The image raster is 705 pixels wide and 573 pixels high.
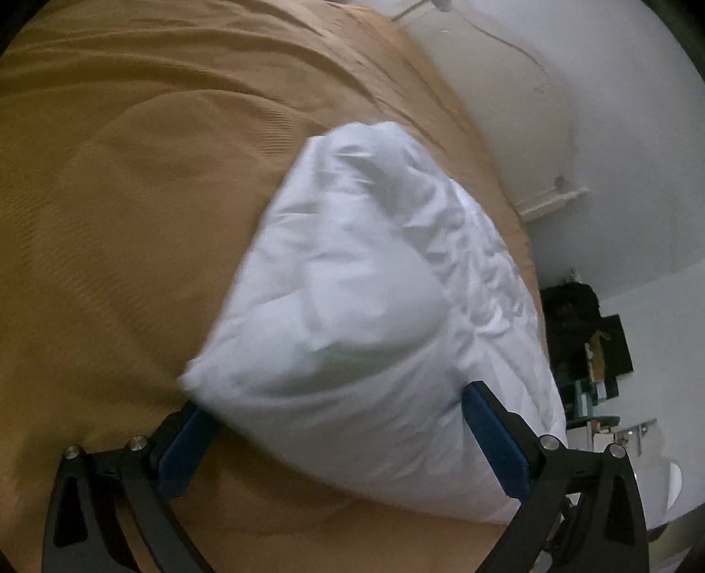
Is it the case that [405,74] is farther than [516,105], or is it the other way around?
[516,105]

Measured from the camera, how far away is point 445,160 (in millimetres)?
468

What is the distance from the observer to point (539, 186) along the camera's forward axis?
142.0 cm

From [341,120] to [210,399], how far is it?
238 mm

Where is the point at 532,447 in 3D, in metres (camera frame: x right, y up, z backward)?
(0.055, -0.047, -0.061)

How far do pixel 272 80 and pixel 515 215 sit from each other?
1383 mm

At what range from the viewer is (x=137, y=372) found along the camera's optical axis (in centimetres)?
7.2

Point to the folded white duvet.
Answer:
[374, 286]

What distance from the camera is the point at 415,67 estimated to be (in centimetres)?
87.6

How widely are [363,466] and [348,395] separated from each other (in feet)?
0.127

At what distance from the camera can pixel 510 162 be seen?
1.371 meters

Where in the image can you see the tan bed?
(122,199)

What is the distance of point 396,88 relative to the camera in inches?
17.86

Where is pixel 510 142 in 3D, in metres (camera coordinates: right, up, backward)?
(0.911, 0.843, -1.281)

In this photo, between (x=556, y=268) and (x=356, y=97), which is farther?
(x=556, y=268)

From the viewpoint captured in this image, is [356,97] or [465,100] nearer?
[356,97]

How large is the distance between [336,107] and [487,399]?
25.3 centimetres

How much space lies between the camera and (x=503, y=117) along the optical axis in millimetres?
1188
